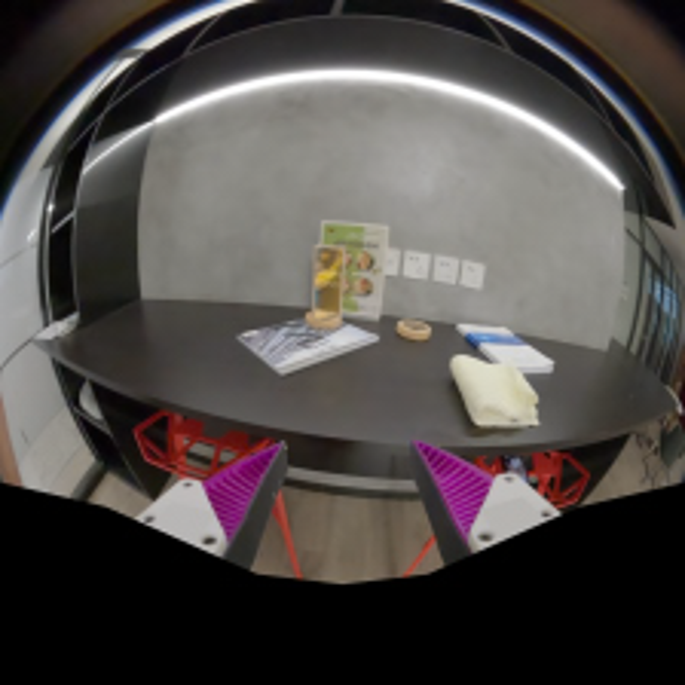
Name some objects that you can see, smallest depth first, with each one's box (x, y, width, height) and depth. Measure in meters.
cream folded cloth: [450, 355, 88, 73]; 0.434 m
magazine: [239, 318, 140, 58]; 0.627 m
red metal chair: [474, 456, 31, 21]; 0.653 m
red metal chair: [135, 410, 168, 168]; 0.670 m
yellow picture stand: [306, 245, 40, 85]; 0.688 m
blue and white book: [456, 324, 98, 49]; 0.708 m
round wooden object: [306, 309, 36, 21]; 0.734 m
round wooden object: [398, 318, 33, 24]; 0.751 m
magazine: [321, 220, 67, 101]; 0.792 m
white wall socket: [459, 260, 27, 31]; 0.828 m
white wall socket: [434, 254, 25, 30]; 0.833 m
white wall socket: [404, 251, 27, 27]; 0.842 m
white wall socket: [385, 248, 16, 27]; 0.845 m

